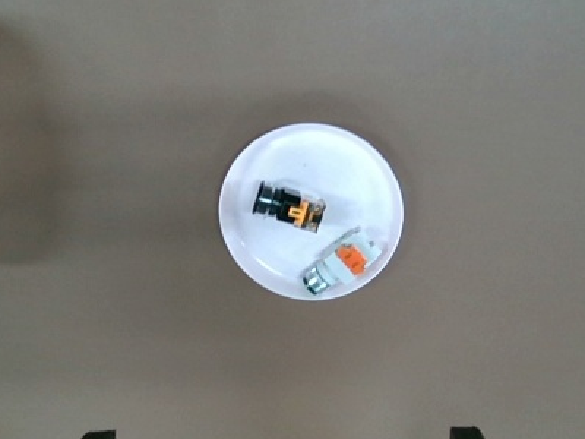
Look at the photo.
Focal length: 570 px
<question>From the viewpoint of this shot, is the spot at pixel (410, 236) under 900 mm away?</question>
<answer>Yes.</answer>
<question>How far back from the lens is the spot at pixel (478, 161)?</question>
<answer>551 mm.</answer>
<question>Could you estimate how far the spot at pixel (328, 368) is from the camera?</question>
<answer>640 mm.</answer>
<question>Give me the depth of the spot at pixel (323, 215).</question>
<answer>580 mm.</answer>
